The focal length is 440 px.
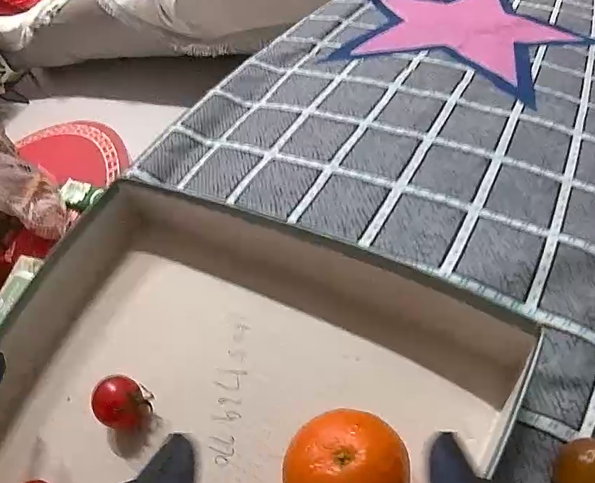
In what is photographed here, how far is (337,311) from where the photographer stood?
17.1 centimetres

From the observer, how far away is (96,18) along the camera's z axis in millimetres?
1362

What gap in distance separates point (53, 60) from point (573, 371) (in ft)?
7.834

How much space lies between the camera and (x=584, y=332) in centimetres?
14.7

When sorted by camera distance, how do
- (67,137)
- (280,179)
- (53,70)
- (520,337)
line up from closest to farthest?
(520,337) < (280,179) < (67,137) < (53,70)

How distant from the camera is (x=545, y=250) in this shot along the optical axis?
0.568ft

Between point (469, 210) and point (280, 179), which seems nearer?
point (469, 210)

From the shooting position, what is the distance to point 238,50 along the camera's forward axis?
1168mm

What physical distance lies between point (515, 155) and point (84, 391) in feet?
0.814

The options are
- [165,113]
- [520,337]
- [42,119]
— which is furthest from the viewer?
[42,119]

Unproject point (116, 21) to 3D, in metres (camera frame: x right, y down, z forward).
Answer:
(-0.633, -0.817, 1.328)

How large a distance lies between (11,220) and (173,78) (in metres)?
1.122

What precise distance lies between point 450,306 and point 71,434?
0.171 meters

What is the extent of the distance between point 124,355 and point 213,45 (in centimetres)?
121.6

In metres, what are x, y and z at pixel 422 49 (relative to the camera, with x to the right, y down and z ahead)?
(0.090, -0.148, 0.297)

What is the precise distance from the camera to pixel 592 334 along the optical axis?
0.145m

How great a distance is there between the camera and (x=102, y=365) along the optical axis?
0.606 feet

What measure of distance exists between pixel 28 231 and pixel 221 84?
0.465 metres

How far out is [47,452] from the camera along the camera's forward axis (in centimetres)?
16.2

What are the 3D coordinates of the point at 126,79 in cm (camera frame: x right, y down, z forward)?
(-73.0, -73.1, 170.9)

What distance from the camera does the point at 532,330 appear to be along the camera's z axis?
4.78 inches

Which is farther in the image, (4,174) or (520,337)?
(4,174)

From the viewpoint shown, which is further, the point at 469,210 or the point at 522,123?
the point at 522,123
